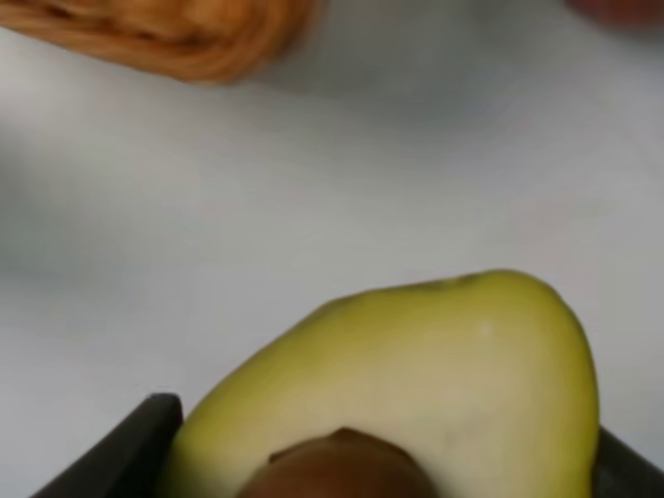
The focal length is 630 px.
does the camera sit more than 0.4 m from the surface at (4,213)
no
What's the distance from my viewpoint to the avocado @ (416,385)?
10.4 cm
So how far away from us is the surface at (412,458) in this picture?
10.2 cm
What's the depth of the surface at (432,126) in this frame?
24.5 cm
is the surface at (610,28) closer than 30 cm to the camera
yes
